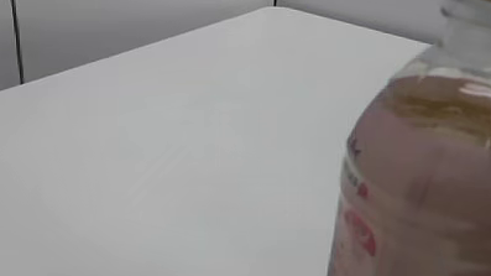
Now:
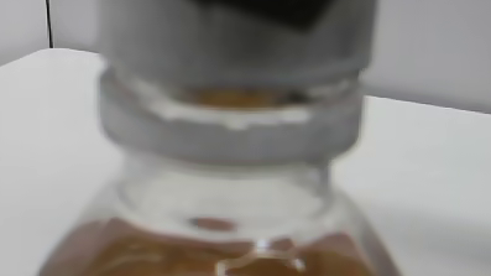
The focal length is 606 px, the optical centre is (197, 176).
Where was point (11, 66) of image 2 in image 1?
[247, 17]
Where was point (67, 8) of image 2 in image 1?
out of view
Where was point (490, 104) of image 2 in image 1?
out of view
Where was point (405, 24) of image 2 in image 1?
out of view
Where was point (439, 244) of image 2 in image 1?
out of view
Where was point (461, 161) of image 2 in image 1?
out of view
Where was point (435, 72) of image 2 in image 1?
out of view
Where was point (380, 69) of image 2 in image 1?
out of view
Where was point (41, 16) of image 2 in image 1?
out of view
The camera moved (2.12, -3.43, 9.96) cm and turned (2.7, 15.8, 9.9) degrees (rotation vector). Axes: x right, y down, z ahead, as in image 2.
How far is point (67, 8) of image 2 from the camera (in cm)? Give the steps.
Match in image 1: out of view, so can't triangulate
Depth by eye ≈ 77.0 cm
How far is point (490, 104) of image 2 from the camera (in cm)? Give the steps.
Match in image 1: out of view, so can't triangulate
Depth by eye ≈ 61.2 cm
